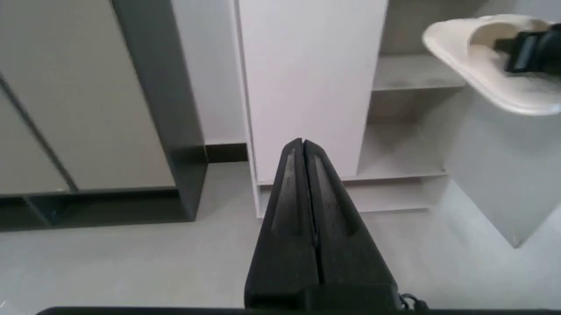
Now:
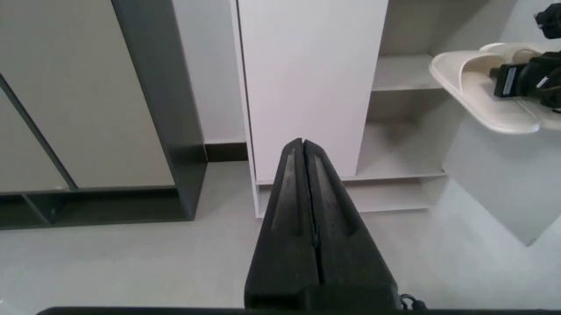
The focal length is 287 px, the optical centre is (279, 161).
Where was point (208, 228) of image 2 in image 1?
[208, 229]
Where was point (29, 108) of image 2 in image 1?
[29, 109]
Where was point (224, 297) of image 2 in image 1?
[226, 297]
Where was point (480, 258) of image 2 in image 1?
[482, 258]
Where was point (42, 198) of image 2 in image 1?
[43, 200]
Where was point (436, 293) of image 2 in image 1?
[437, 293]
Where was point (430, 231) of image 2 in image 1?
[432, 231]
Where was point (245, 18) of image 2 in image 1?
[245, 19]
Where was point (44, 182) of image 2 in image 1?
[44, 184]
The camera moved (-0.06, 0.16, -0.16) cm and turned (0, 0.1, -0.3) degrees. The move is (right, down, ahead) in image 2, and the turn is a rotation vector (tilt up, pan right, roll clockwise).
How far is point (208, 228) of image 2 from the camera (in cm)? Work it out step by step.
Same point in image 1: (208, 229)
Lens distortion: small
With the camera's turn undone = (208, 229) rotated by (0, -0.1, 0.3) degrees = (207, 229)
Parallax in x = 207 − 208 = -1 px, too small to triangulate
Estimated depth ≈ 83.0 cm
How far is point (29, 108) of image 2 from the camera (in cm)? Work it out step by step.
Same point in image 1: (29, 109)
Lens distortion: small
With the camera's turn undone = (29, 109) rotated by (0, -0.1, 0.3) degrees = (28, 108)
Parallax in x = 28 − 29 = -1 px, too small to triangulate
Estimated depth ≈ 59.8 cm
